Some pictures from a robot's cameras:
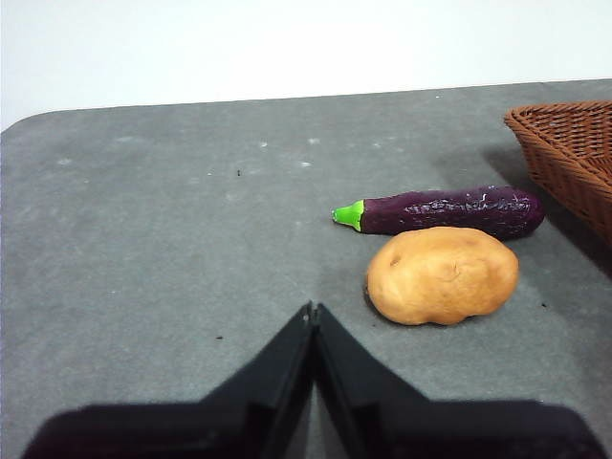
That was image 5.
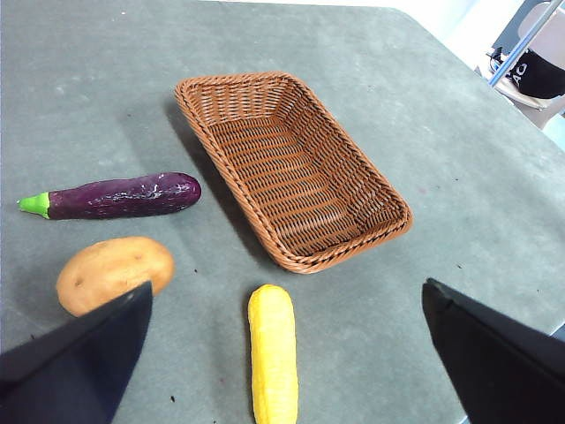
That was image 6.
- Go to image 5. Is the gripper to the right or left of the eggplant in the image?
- Left.
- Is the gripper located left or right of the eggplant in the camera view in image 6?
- Right.
